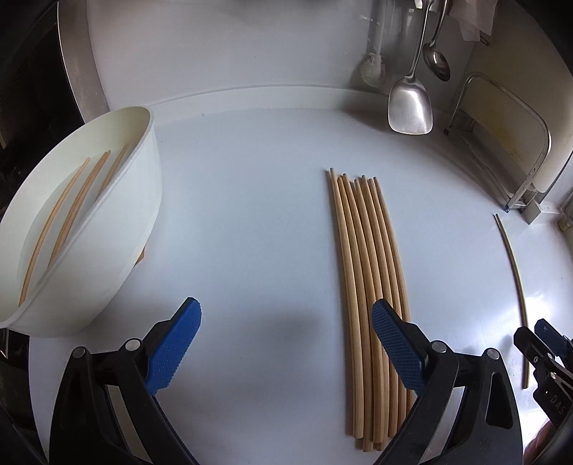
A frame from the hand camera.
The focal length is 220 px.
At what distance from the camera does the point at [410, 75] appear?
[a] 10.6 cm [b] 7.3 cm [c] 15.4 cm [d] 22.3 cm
[d] 22.3 cm

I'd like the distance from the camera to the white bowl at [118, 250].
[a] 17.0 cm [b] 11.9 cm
[b] 11.9 cm

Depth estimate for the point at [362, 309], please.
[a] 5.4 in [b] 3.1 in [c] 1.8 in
[a] 5.4 in

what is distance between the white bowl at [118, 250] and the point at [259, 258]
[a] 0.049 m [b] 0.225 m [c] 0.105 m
[c] 0.105 m

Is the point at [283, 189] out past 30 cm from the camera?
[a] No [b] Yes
[a] No

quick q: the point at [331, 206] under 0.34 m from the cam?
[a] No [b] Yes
[b] Yes

